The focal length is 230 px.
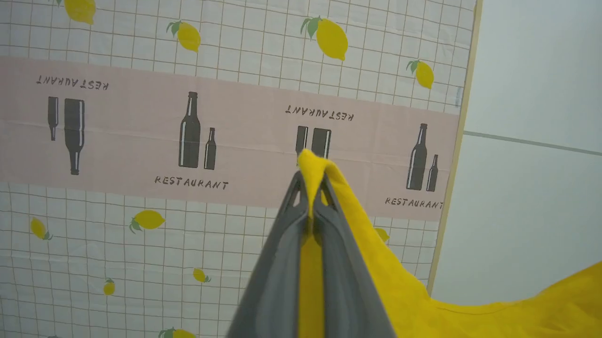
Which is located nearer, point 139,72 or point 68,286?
point 139,72

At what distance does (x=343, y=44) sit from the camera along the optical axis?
55.2cm

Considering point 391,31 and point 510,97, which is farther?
point 510,97

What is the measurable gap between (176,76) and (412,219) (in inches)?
27.10

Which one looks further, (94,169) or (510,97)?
(510,97)

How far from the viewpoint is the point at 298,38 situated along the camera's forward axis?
54.3 centimetres

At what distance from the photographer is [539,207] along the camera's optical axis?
769 mm

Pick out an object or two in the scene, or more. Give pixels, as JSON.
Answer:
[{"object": "garment", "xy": [376, 263]}]

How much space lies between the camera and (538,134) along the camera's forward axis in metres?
0.666

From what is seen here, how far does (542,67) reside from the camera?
2.096 ft

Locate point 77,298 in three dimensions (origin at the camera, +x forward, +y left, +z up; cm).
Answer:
(58.3, 61.5, -38.4)

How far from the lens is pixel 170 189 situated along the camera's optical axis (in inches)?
22.26

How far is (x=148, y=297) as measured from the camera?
0.592m

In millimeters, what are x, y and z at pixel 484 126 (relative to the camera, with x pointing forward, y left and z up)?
(630, -514, 95)

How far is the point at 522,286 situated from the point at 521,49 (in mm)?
854

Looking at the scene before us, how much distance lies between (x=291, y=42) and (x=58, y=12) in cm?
53.9

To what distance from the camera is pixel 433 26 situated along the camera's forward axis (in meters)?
0.570

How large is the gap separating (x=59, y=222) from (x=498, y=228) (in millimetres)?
1351
